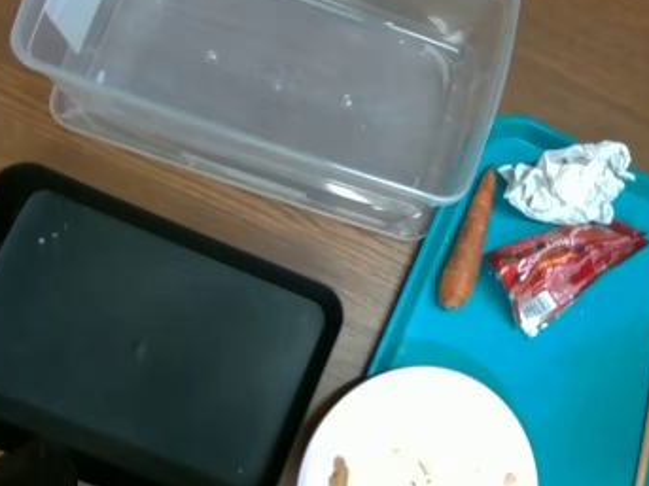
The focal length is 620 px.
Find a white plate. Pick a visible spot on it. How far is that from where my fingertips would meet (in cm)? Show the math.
Where the fingertips would meet: pixel (363, 473), depth ≈ 9.5 cm
White plate: pixel (419, 415), depth ≈ 47.8 cm
Ahead = object depth - fingertip depth = 47.8 - 9.5 = 38.3 cm
Right of the fingertips ≈ 3.9 cm
Down from the fingertips ≈ 9.0 cm
Distance = sqrt(ahead^2 + right^2 + down^2) = sqrt(38.3^2 + 3.9^2 + 9.0^2) = 39.5 cm
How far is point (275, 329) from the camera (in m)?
0.48
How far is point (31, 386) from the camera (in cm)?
44.6
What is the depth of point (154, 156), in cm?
49.1
